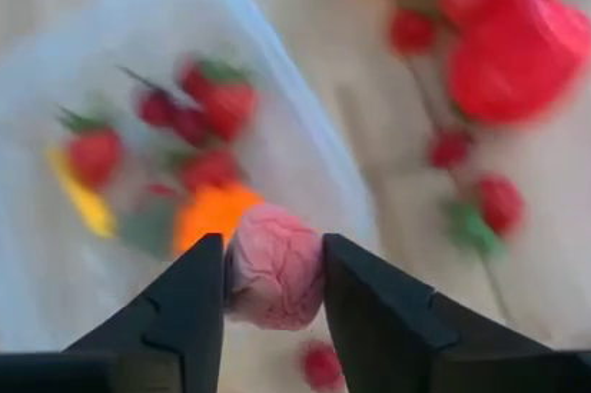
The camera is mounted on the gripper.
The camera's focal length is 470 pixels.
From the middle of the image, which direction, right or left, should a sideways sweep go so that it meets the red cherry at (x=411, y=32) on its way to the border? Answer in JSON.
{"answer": "right"}
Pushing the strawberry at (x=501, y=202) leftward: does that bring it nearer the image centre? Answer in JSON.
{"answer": "yes"}
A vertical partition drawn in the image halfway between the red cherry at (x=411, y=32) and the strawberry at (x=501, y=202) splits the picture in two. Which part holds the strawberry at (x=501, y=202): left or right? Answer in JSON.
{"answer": "right"}
